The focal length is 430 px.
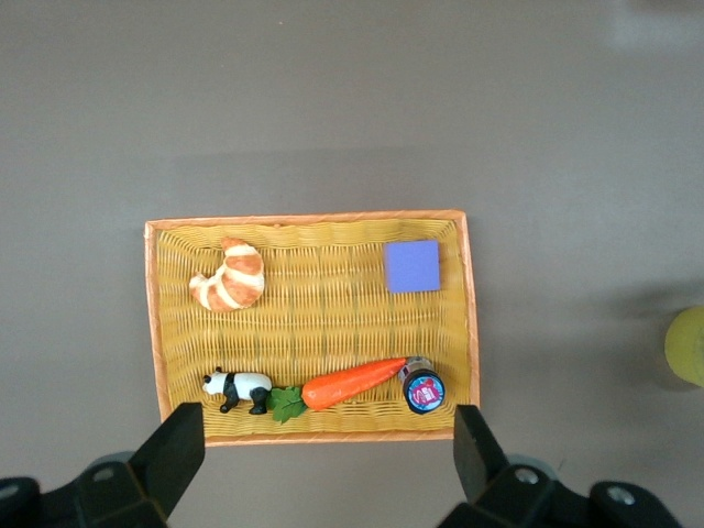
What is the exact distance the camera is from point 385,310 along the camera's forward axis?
57.7 centimetres

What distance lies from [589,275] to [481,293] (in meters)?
0.151

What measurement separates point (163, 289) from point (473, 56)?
1.677 ft

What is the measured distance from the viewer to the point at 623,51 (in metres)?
0.575

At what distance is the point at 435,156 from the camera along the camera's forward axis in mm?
578

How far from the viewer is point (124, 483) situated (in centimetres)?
10.2

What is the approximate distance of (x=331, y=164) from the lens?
577 millimetres

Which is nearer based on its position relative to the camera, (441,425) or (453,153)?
(441,425)

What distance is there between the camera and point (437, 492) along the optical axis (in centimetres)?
59.1

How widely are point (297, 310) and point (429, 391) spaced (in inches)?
7.99

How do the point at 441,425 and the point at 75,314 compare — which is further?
the point at 75,314

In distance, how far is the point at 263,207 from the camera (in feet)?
1.896

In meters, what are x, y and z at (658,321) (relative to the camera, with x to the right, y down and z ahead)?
(0.420, 0.074, 0.586)

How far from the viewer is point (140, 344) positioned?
0.581 m

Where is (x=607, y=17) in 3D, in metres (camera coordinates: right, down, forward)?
(0.343, -0.342, 0.574)

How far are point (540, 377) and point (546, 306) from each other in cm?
10.0

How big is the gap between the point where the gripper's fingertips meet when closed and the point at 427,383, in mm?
351

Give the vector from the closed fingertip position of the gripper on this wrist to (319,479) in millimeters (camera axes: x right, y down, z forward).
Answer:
(-40, 230, 425)

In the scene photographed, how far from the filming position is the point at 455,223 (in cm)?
52.1

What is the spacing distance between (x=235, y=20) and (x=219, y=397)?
510 millimetres

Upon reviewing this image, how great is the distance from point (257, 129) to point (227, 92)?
0.064 meters

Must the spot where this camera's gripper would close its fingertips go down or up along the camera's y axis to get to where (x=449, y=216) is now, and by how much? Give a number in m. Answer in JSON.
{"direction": "up", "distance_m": 0.126}

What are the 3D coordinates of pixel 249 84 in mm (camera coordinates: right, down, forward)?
(-144, -249, 573)

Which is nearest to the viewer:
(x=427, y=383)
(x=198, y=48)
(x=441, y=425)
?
(x=427, y=383)

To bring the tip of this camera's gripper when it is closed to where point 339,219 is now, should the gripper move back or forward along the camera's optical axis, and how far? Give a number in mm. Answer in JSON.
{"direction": "forward", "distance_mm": 356}

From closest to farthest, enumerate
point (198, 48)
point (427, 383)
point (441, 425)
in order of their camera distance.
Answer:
point (427, 383) → point (441, 425) → point (198, 48)

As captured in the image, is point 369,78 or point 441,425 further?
point 369,78
